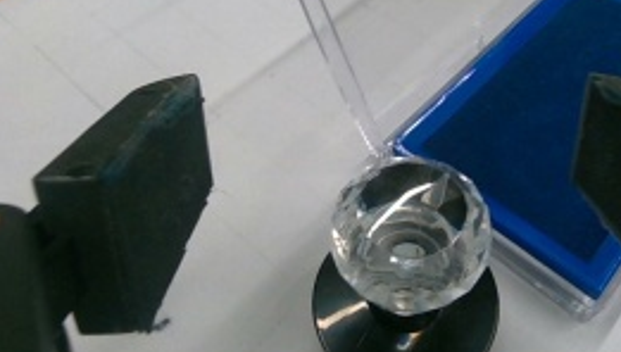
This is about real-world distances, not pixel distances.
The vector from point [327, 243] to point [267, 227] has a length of 23 mm.
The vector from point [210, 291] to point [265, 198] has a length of 38 mm.
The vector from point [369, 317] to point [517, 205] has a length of 62 mm.
